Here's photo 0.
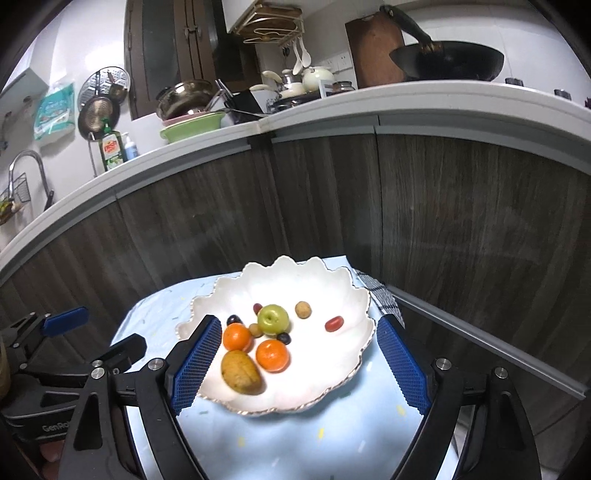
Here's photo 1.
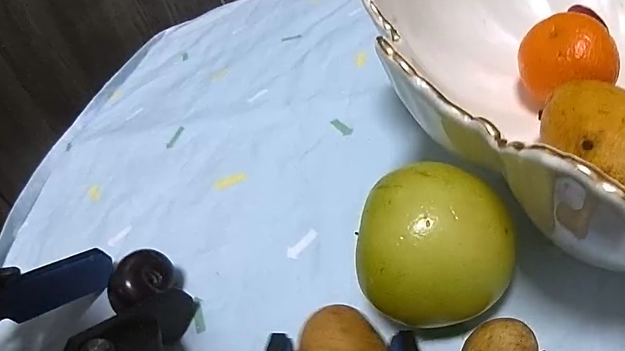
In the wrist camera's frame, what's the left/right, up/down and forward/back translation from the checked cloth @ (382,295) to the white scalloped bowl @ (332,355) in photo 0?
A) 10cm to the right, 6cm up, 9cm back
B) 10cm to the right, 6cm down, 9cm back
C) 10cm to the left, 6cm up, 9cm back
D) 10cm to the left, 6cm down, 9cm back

D

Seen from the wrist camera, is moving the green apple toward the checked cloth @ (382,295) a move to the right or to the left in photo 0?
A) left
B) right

B

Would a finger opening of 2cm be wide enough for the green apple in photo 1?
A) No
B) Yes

A

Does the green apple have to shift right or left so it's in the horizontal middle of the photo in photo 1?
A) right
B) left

B

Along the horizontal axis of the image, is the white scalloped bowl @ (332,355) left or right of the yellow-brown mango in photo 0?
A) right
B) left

A

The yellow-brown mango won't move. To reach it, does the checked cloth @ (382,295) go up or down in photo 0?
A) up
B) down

B

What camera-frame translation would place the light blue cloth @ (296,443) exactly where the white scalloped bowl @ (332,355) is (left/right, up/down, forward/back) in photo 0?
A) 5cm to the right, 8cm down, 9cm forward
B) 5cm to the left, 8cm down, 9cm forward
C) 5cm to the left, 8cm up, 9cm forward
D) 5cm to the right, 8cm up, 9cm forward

D

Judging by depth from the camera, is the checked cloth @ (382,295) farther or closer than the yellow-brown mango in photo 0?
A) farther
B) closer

A

